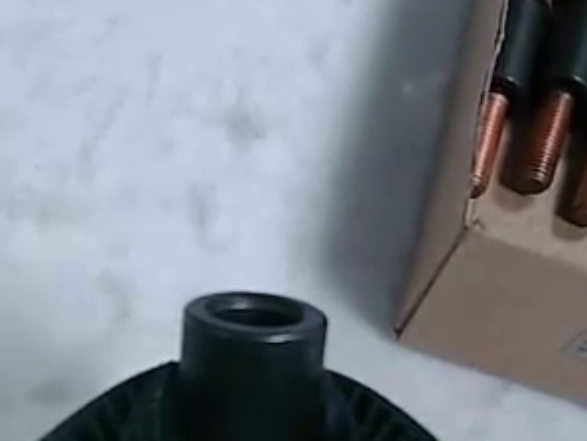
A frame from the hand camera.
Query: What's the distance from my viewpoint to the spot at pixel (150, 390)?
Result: 12.5 cm, roughly.
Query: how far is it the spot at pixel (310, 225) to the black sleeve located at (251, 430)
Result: Around 10.9 cm, point to point.
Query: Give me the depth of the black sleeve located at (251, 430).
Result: 12.2 cm, roughly.
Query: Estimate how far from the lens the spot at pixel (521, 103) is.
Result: Around 24.3 cm.
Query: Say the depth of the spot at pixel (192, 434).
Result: I'd say 12.4 cm.
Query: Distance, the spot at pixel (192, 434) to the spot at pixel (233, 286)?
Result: 9.1 cm
